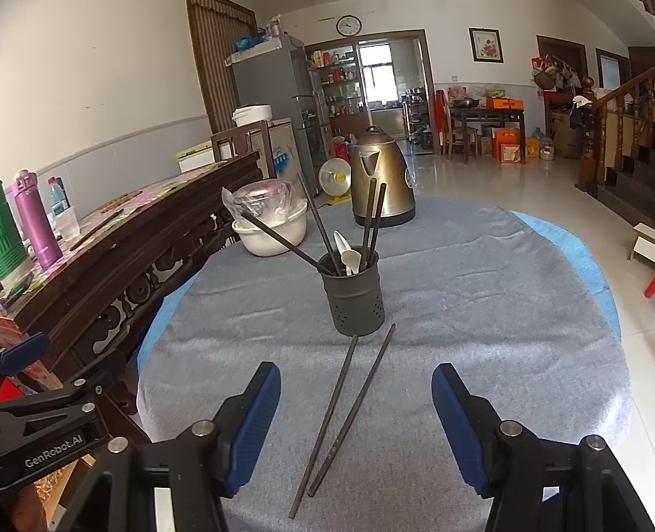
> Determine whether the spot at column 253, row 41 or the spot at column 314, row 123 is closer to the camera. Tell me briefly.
The spot at column 253, row 41 is closest.
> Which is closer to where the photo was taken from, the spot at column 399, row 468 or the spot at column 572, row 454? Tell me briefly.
The nearer one is the spot at column 572, row 454.
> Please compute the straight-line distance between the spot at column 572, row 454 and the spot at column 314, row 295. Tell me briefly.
0.47 meters or so.
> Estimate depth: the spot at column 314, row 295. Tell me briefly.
It's about 0.52 meters away.
